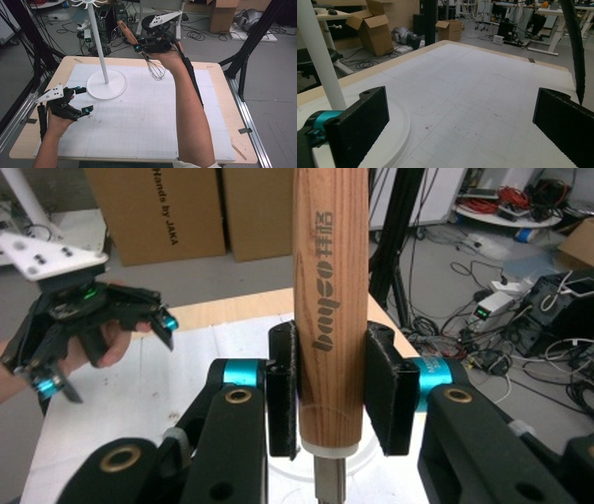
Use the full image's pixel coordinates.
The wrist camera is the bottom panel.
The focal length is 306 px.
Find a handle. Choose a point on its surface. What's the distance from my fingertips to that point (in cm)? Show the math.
Where the fingertips would meet: at (320, 353), depth ≈ 11.2 cm
Handle: at (330, 301), depth ≈ 9.0 cm
Ahead = object depth - fingertip depth = 9.0 - 11.2 = -2.2 cm
Right of the fingertips ≈ 0.1 cm
Down from the fingertips ≈ -1.7 cm
Total distance = √(ahead² + right² + down²) = √((-2.2)² + 0.1² + (-1.7)²) = 2.8 cm
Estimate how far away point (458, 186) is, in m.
2.094
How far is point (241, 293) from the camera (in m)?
1.705
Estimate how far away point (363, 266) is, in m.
0.093
